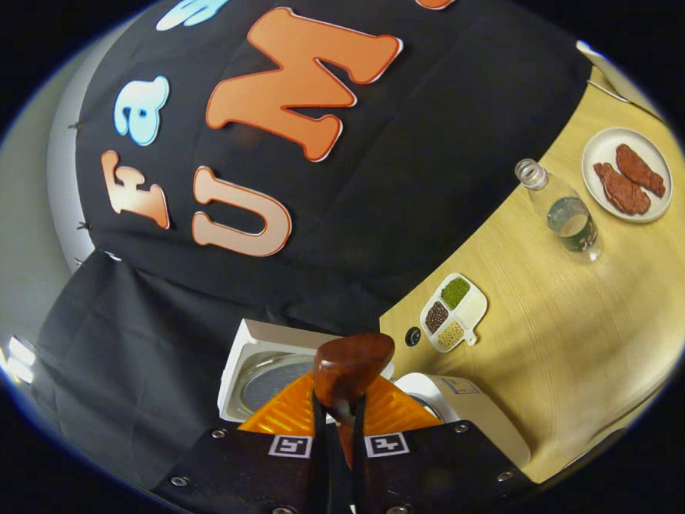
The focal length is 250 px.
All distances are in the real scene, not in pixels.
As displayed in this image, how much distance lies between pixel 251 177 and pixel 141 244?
0.678 meters

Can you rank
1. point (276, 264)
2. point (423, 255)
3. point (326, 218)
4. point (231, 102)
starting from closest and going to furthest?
point (231, 102) → point (326, 218) → point (423, 255) → point (276, 264)

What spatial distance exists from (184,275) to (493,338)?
1.059 m

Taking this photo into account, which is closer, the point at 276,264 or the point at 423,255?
the point at 423,255

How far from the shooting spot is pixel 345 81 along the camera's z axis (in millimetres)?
359

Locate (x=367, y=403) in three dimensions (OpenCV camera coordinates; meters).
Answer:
(0.012, 0.077, 0.095)

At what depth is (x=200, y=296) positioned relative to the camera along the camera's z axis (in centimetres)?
87.8

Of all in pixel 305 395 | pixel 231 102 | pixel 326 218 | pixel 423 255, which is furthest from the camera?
pixel 423 255

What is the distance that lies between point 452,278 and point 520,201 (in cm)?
26.3

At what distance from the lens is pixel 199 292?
0.895 m

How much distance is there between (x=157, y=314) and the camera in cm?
74.0

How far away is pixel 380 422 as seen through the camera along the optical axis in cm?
8.0

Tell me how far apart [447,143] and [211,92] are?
536 millimetres

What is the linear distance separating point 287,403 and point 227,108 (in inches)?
22.41

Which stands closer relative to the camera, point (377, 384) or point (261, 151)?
point (377, 384)

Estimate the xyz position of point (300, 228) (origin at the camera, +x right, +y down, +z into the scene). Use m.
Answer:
(-0.112, -0.087, 0.657)

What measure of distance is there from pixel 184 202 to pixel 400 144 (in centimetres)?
61.6

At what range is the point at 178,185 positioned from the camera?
1.815 ft

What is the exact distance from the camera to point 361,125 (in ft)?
1.422

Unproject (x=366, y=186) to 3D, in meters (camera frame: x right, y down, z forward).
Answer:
(0.056, -0.184, 0.546)

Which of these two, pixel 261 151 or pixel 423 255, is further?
pixel 423 255

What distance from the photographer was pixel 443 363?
1.496ft

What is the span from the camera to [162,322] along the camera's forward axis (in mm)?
725
